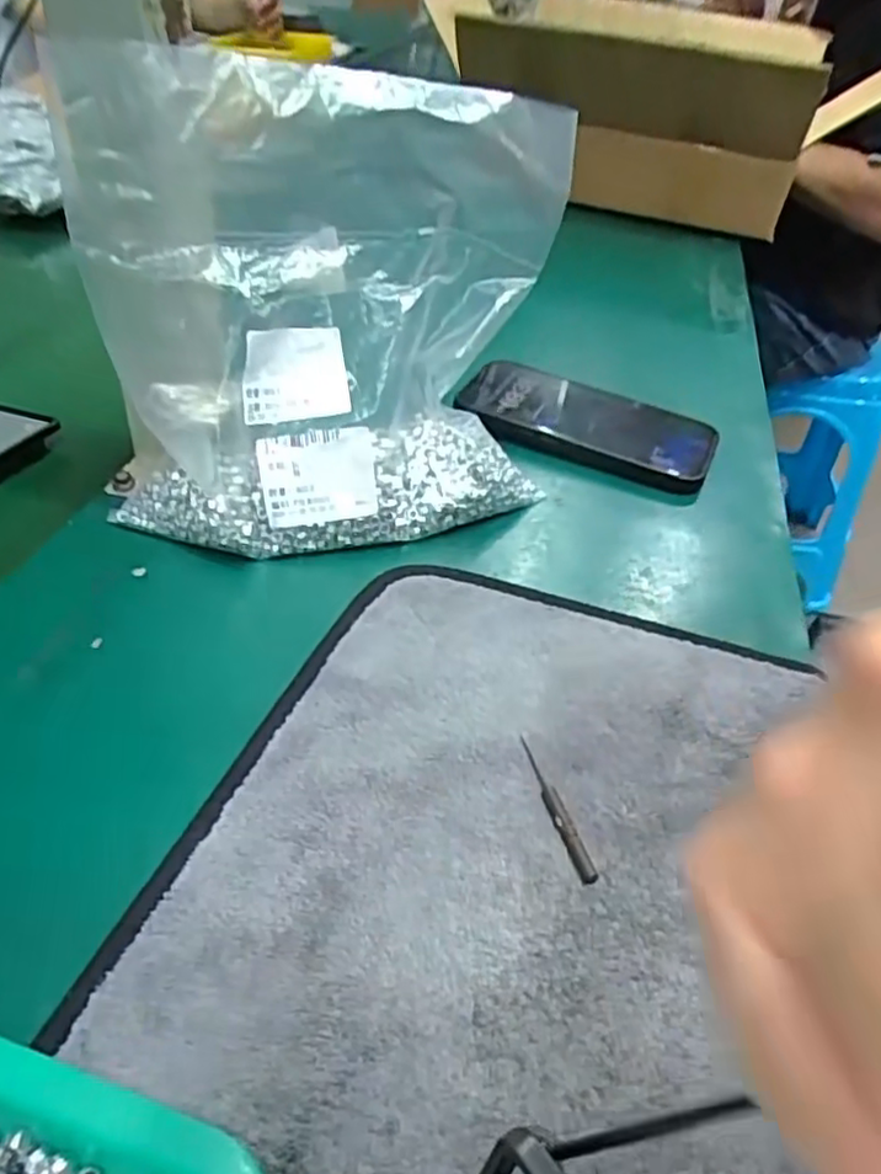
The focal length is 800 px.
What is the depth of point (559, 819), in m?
0.275
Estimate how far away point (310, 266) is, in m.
0.304
